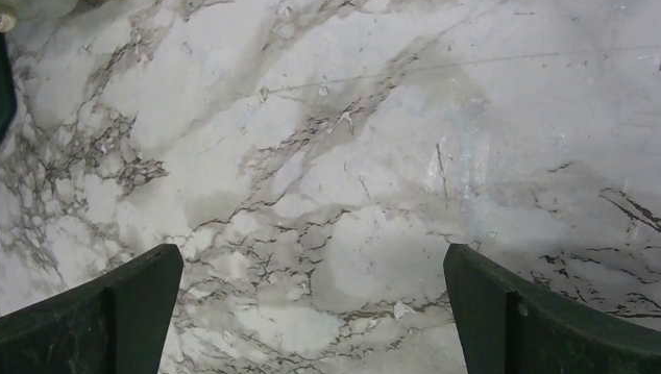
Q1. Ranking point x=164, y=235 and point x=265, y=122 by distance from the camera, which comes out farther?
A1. point x=164, y=235

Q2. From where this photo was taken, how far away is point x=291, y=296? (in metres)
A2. 0.238

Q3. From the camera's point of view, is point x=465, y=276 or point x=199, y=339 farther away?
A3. point x=199, y=339

